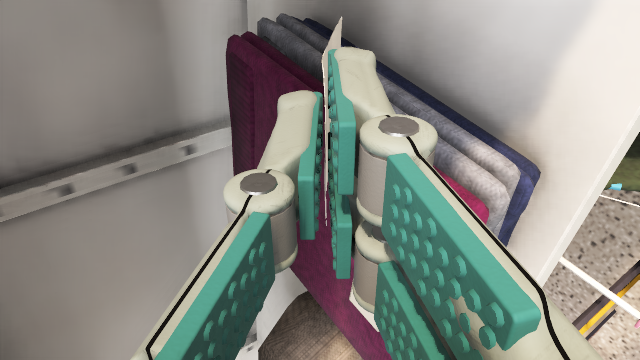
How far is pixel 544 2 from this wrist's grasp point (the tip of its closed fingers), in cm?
13.2

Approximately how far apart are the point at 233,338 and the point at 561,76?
0.186 metres

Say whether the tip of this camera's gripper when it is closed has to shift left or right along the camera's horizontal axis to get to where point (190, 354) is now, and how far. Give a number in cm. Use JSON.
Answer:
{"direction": "left", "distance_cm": 2.0}

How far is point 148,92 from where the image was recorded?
1.348ft

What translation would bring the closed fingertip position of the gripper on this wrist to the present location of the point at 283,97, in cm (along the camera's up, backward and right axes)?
(1.3, -0.3, -1.2)

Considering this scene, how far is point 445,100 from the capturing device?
258 mm

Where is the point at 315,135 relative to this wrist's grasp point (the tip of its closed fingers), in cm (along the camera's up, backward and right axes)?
(0.1, 1.5, -0.3)

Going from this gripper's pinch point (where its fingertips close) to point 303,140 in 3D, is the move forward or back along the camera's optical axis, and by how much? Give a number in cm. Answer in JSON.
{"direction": "back", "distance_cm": 1.9}

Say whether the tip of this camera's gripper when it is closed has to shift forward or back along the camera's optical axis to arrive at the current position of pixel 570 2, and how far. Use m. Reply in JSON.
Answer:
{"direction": "forward", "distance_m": 0.058}

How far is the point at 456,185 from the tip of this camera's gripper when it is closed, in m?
0.095

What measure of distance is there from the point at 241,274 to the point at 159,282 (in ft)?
1.722

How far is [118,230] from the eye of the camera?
0.477 m

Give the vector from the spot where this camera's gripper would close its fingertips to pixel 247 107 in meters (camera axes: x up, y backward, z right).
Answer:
(0.037, -0.173, -0.050)

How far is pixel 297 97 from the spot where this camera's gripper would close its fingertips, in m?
0.015

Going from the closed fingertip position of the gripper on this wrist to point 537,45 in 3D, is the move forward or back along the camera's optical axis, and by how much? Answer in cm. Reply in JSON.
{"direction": "forward", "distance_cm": 7.5}

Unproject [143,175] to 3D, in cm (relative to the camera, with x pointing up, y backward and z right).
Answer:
(0.4, -45.7, -17.6)

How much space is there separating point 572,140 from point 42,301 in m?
0.497

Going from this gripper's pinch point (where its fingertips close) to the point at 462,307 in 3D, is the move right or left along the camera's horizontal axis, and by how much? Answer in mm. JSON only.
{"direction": "right", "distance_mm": 18}

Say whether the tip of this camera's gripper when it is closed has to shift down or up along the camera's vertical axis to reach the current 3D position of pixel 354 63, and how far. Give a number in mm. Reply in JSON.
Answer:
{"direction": "up", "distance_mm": 19}

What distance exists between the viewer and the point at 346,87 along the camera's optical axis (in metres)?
0.105
